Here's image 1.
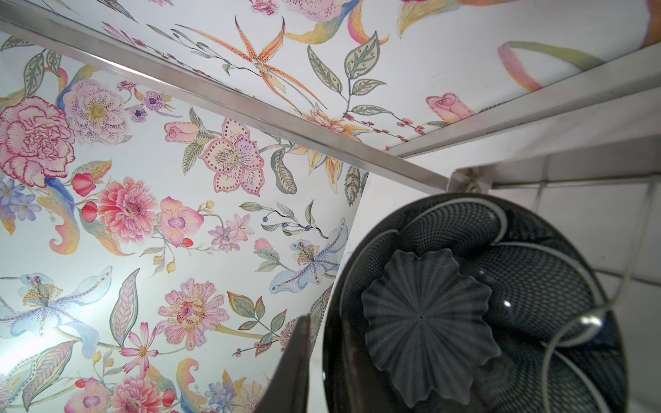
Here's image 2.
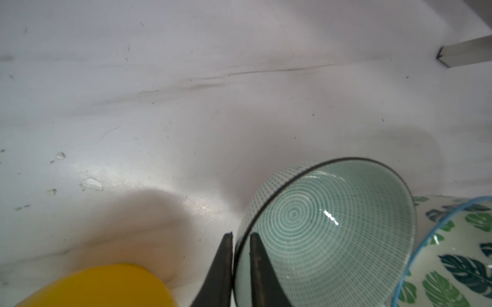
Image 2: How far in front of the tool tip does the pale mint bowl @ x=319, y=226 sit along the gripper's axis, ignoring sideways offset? 3.0 cm
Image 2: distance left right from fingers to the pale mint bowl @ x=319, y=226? Right: 6.3 cm
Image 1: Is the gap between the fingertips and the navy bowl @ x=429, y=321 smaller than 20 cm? Yep
